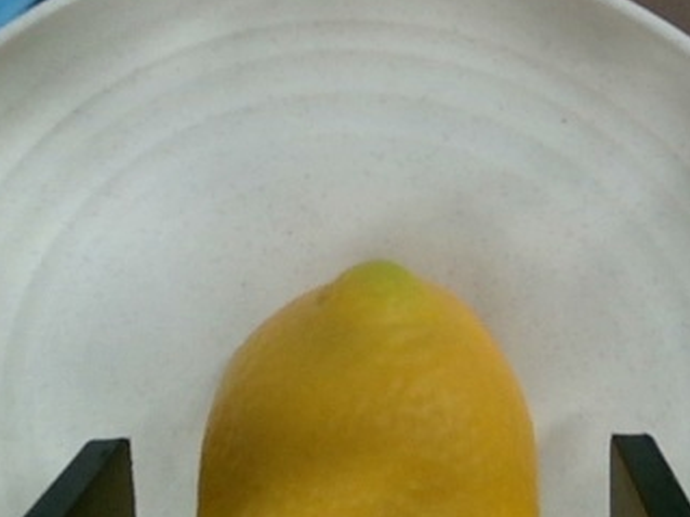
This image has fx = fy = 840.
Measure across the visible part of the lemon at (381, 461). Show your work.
Physical span ≈ 5.8 cm
Opposite edges: (200, 461), (537, 461)
Apparent span = 537 - 200 = 337 px
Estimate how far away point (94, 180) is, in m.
0.17
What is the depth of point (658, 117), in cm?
15.5
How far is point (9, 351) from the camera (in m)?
0.17
